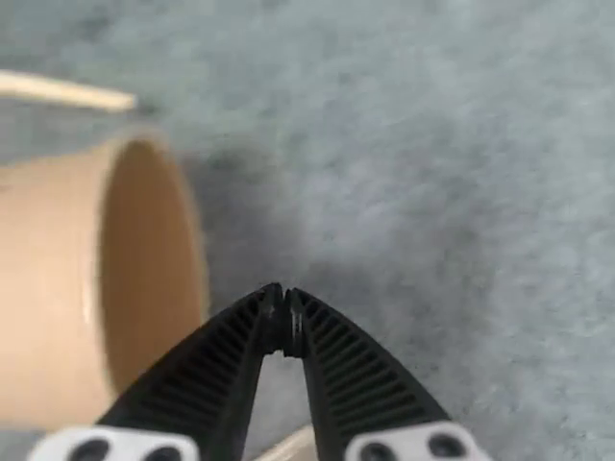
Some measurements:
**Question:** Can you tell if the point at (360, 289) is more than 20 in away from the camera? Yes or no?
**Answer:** No.

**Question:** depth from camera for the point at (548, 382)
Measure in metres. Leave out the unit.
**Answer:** 0.215

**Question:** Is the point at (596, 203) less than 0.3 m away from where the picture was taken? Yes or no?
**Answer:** Yes.

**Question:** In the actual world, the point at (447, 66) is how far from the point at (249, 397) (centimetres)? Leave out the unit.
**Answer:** 14.1

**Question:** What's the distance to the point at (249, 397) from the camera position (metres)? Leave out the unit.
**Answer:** 0.101

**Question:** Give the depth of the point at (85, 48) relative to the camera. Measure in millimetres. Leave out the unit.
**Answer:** 135

